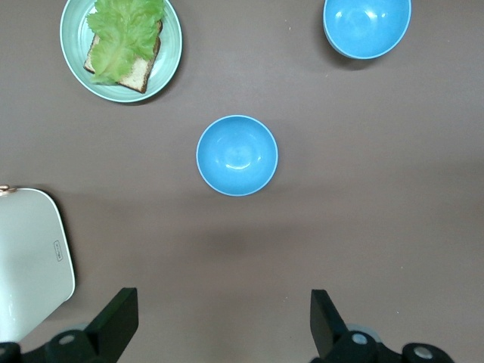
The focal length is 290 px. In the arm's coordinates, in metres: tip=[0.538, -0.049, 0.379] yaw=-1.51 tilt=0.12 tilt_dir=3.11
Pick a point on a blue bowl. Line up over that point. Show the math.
Blue bowl: pixel (236, 147)
Where the gripper would land: (240, 176)
Error right in the image ≈ -0.007 m
Error up in the image ≈ 0.052 m
Image right, in the arm's axes = (cos(yaw), sin(yaw)) = (cos(-1.51), sin(-1.51)) = (0.061, -0.998)
Image up, in the arm's axes = (-sin(yaw), cos(yaw)) = (0.998, 0.061)
Move = error right × image right + error up × image up = -0.007 × (0.061, -0.998) + 0.052 × (0.998, 0.061) = (0.051, 0.010) m
Goal = tip + move = (0.538, -0.049) + (0.051, 0.010) = (0.589, -0.039) m
Length of the move = √(0.051² + 0.010²) = 0.052 m
Lined up already (within 0.02 m)? 0.052 ≥ 0.02, so no
